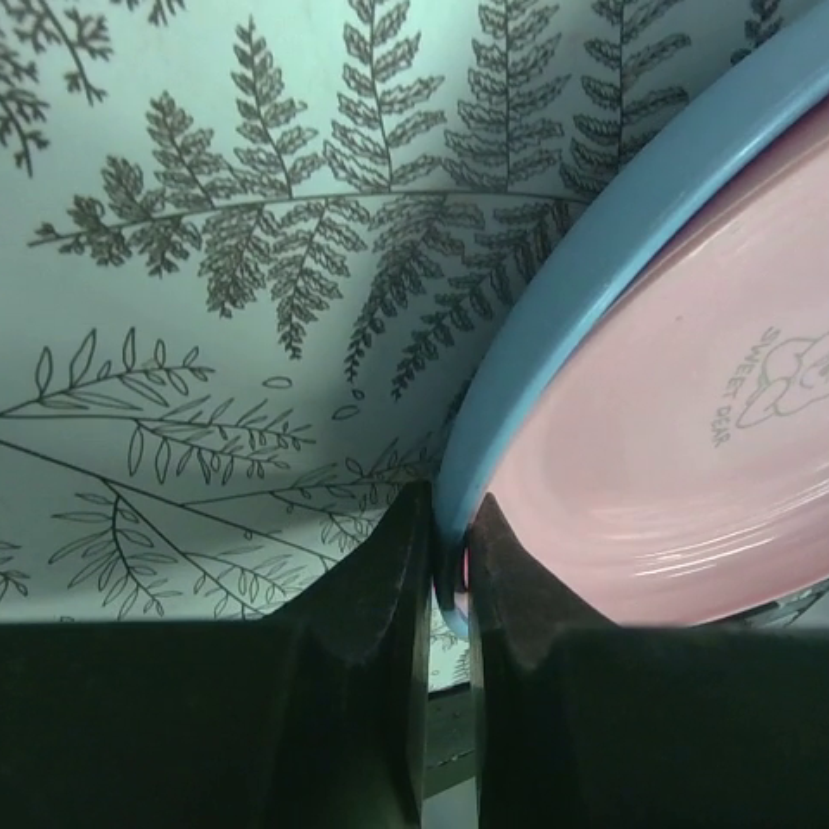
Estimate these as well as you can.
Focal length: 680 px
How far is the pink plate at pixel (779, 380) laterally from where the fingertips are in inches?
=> Around 3.3 inches right.
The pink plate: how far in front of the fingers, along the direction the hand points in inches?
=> That'd be 1.4 inches.
